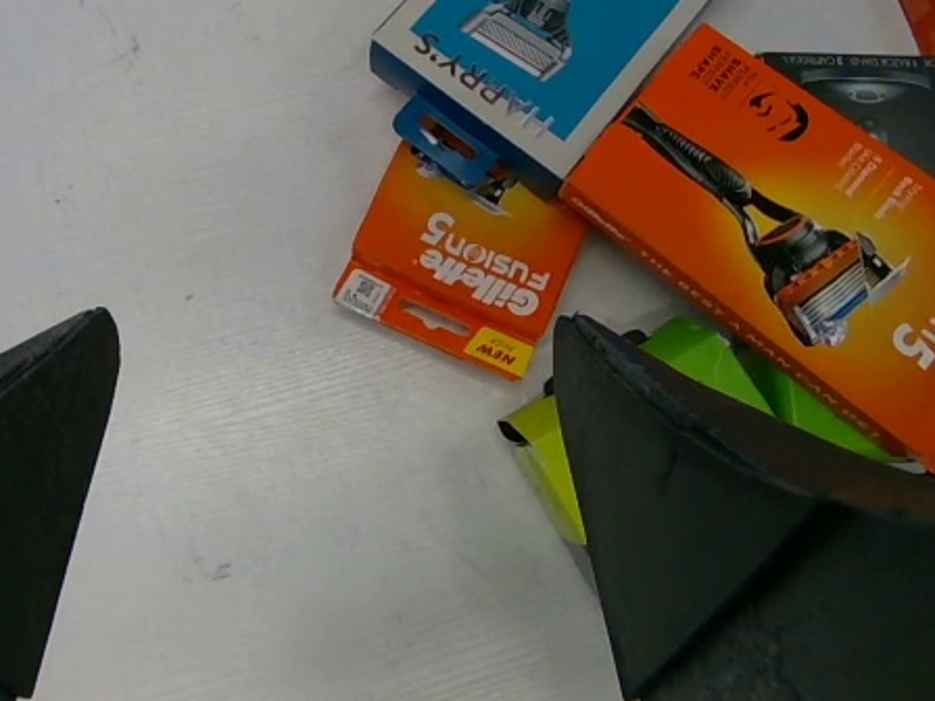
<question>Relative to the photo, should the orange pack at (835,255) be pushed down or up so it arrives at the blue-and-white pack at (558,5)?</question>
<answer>Up.</answer>
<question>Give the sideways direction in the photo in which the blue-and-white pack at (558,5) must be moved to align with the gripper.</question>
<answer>Left.</answer>
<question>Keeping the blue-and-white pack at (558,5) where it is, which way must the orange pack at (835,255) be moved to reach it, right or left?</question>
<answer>Left.</answer>
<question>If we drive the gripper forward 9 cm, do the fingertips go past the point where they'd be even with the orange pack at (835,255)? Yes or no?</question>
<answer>No.</answer>
